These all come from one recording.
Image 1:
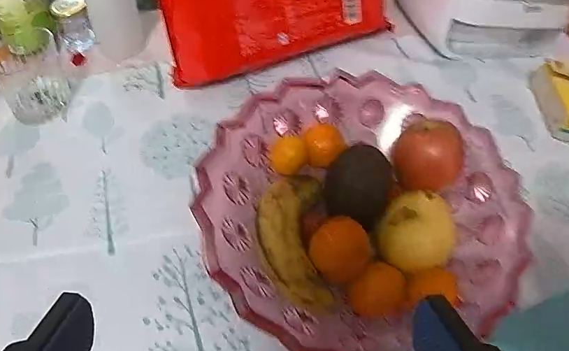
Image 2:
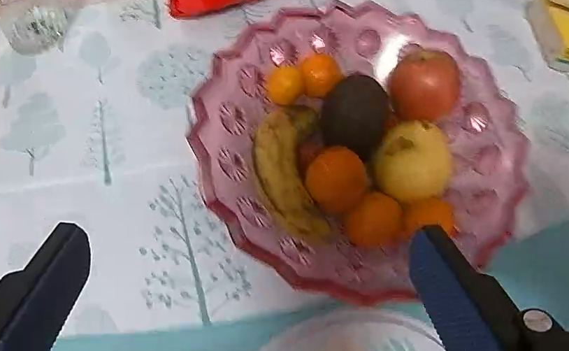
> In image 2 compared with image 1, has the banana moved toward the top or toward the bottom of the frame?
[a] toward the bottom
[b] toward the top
b
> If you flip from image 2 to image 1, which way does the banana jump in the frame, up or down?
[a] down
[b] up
a
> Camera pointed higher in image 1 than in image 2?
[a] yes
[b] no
a
